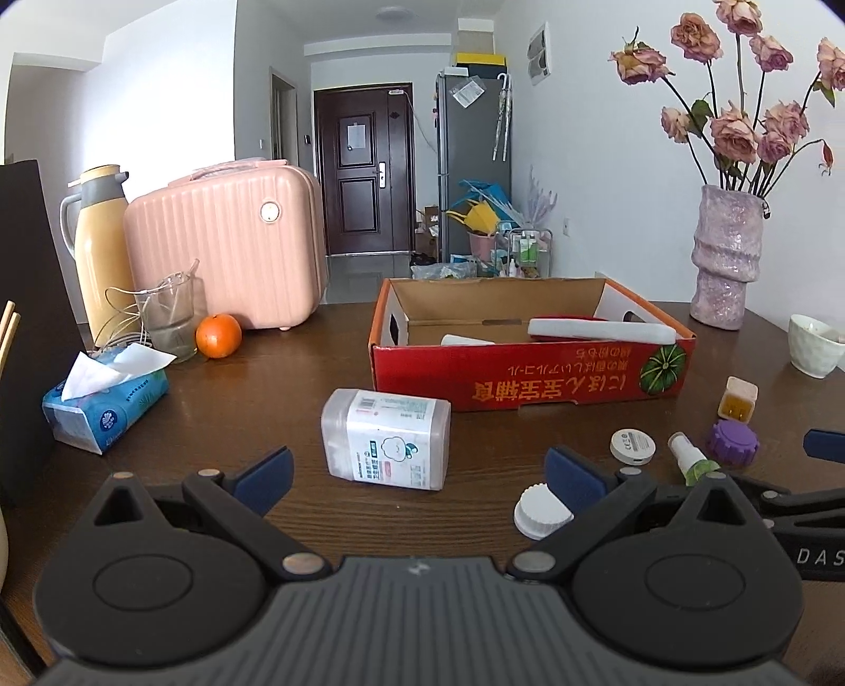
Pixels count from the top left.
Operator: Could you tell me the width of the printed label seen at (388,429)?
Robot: ~5.4 centimeters.
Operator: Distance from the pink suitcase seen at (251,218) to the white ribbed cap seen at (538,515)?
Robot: ~48.0 centimeters.
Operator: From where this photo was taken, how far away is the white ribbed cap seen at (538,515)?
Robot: ~22.7 centimeters.
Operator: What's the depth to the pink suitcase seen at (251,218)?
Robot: ~47.2 centimeters.
